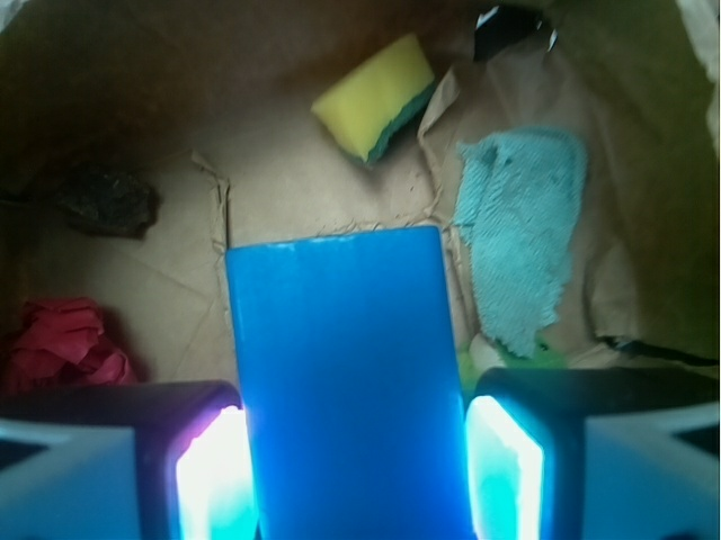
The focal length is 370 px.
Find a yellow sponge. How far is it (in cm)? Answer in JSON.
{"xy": [386, 90], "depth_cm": 14.9}
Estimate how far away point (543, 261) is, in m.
0.160
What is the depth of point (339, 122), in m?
0.146
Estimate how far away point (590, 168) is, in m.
0.156
